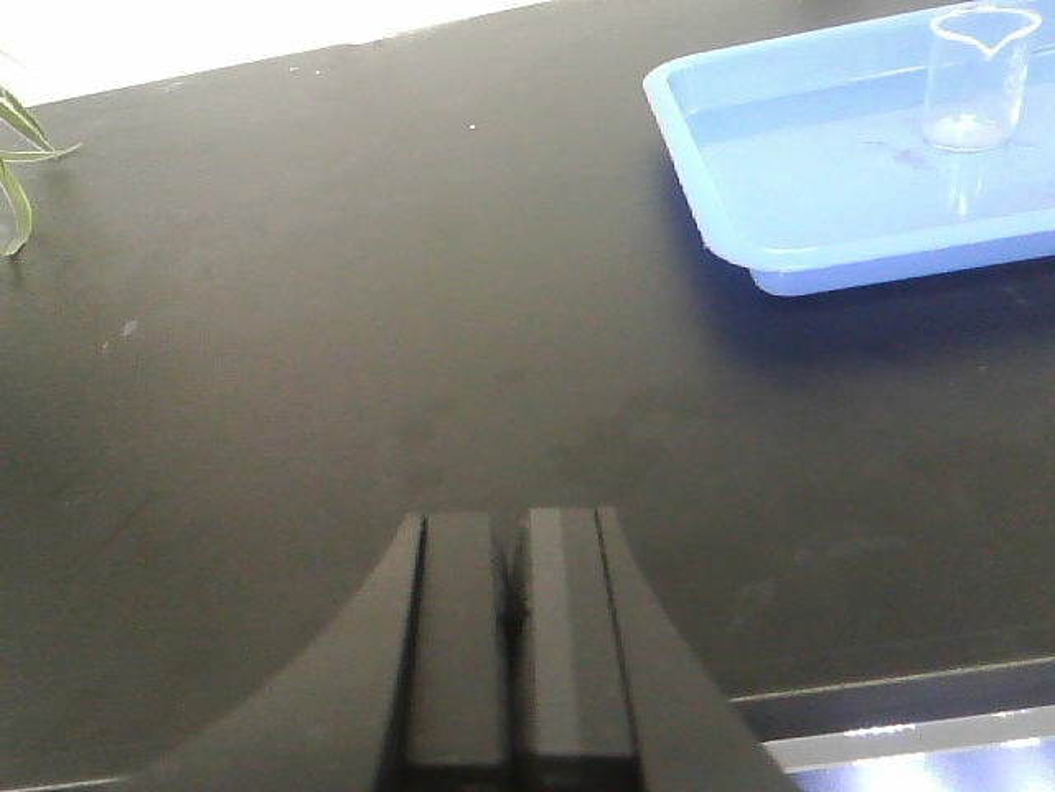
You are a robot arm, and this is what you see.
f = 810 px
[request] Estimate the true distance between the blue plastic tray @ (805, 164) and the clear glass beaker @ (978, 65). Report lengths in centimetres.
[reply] ~9.1 cm.
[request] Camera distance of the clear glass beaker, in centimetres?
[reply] ~40.8 cm.
